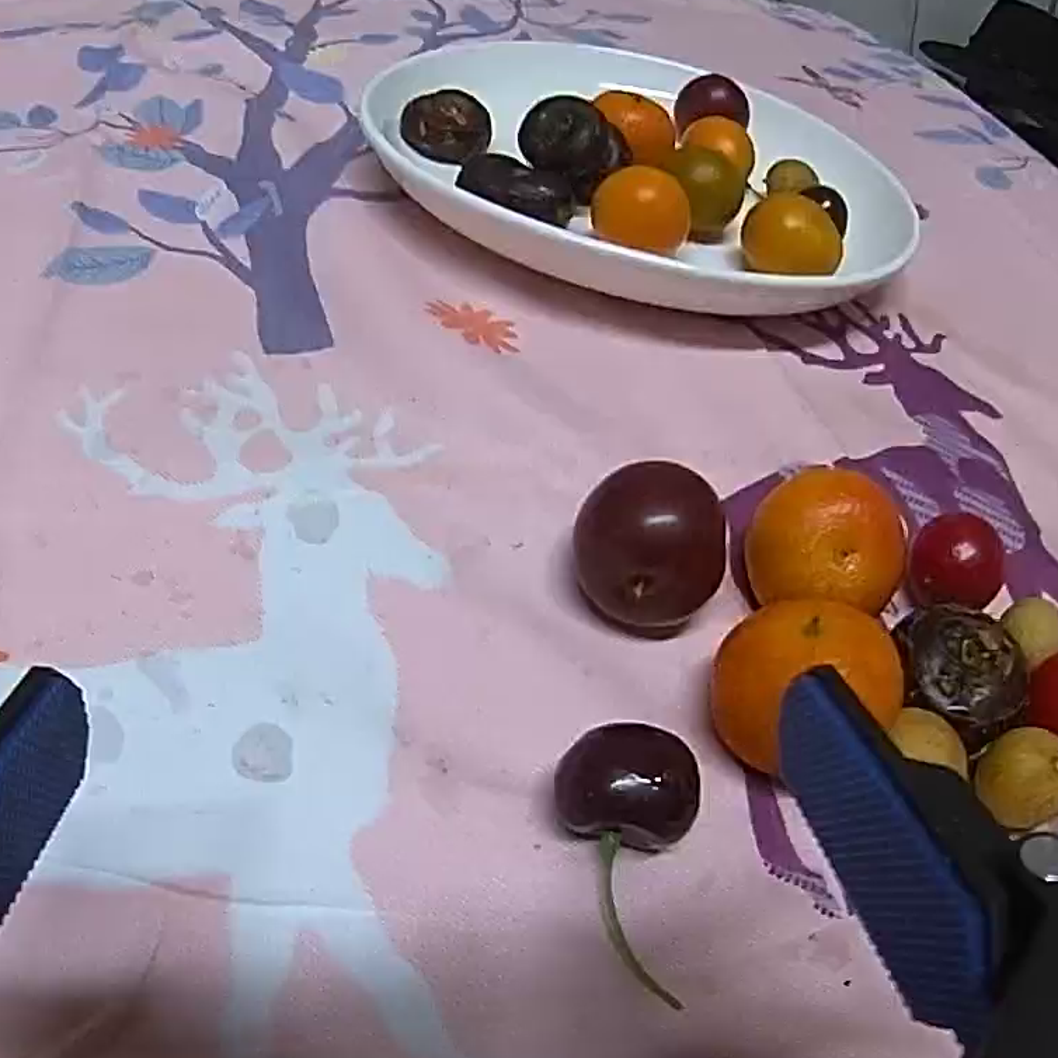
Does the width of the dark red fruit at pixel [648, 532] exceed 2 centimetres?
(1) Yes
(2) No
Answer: 1
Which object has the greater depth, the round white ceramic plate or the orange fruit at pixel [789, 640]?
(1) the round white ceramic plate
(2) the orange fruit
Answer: 1
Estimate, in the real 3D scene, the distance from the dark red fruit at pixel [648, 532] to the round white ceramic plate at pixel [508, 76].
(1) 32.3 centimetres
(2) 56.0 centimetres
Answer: 1
